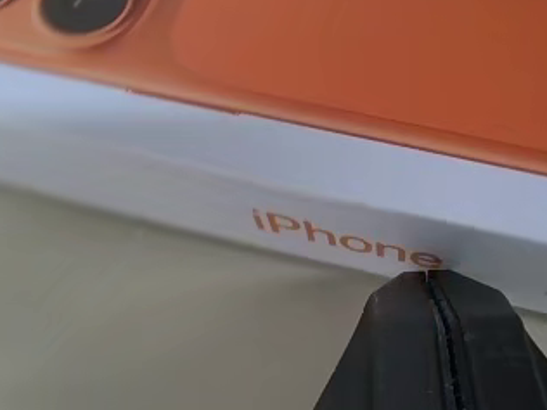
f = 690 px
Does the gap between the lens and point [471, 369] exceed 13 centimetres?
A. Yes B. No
B
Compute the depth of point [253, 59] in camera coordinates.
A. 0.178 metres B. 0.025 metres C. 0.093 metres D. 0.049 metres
C
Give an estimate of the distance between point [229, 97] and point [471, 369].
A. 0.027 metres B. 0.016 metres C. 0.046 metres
C
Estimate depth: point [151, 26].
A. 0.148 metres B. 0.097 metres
B
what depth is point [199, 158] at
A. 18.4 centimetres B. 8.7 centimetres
B
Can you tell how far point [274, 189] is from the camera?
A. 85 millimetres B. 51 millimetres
A
